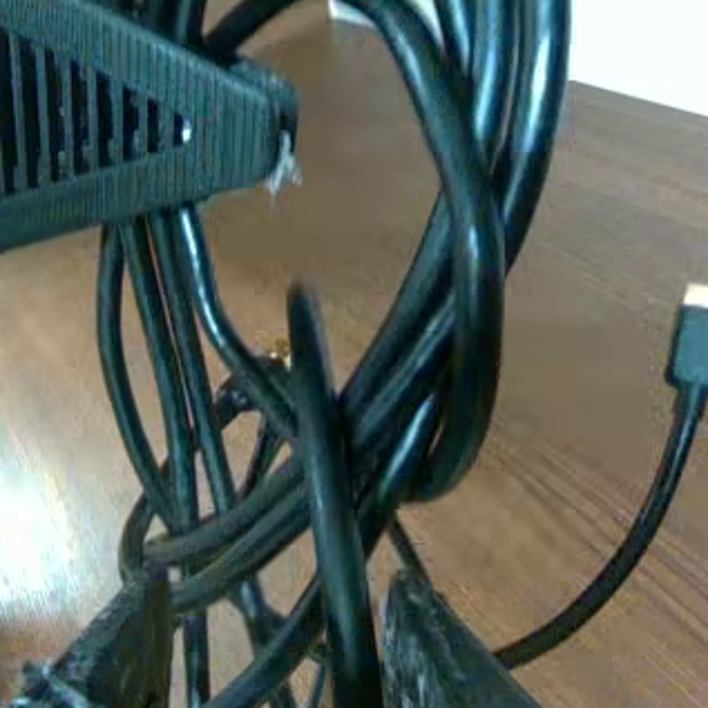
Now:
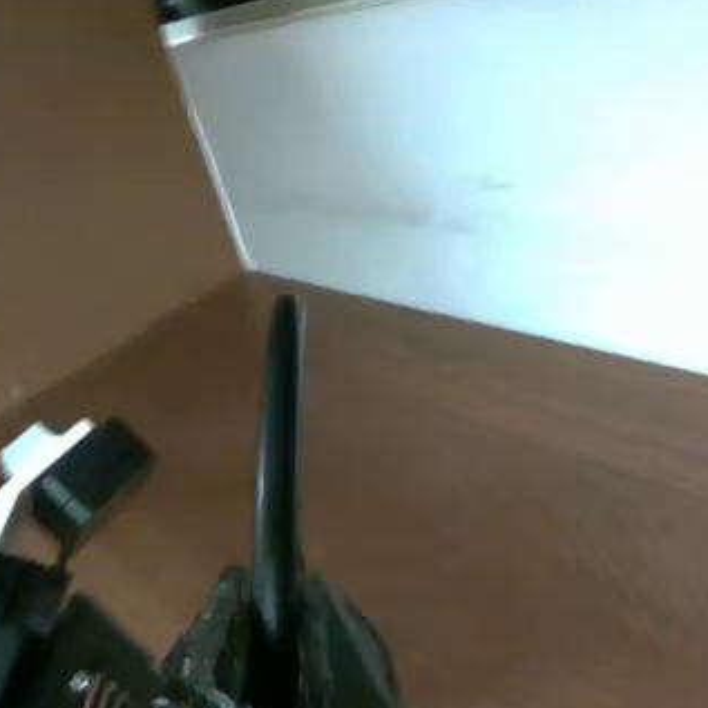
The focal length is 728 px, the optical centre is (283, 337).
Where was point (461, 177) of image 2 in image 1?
out of view
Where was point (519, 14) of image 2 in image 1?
out of view
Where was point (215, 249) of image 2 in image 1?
out of view
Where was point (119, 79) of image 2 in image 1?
out of view
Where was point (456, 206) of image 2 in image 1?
out of view
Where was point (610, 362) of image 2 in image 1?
out of view
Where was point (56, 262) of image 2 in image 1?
out of view
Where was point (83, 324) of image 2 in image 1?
hidden
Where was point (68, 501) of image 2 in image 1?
moved
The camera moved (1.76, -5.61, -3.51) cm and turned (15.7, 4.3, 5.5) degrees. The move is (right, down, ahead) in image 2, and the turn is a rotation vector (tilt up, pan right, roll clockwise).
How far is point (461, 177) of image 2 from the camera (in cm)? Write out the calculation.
Same point in image 1: out of view, so can't triangulate
Depth ≈ 77.6 cm
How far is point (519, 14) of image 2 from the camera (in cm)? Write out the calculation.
Same point in image 1: out of view, so can't triangulate
Depth ≈ 63.1 cm
